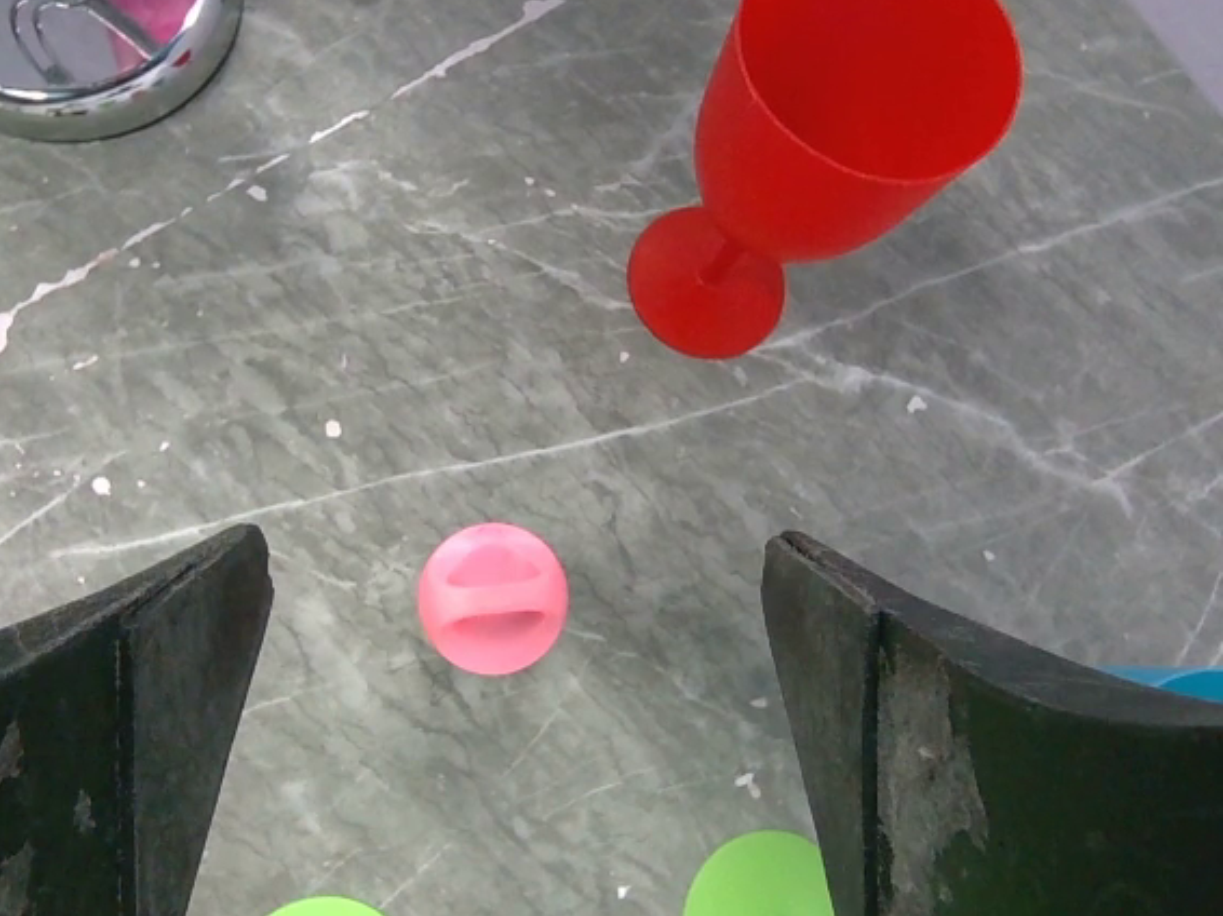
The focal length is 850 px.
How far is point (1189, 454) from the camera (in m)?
0.411
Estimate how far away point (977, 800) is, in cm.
7.9
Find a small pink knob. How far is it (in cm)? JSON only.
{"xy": [491, 590], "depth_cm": 22.5}
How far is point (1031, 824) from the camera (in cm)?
7.0
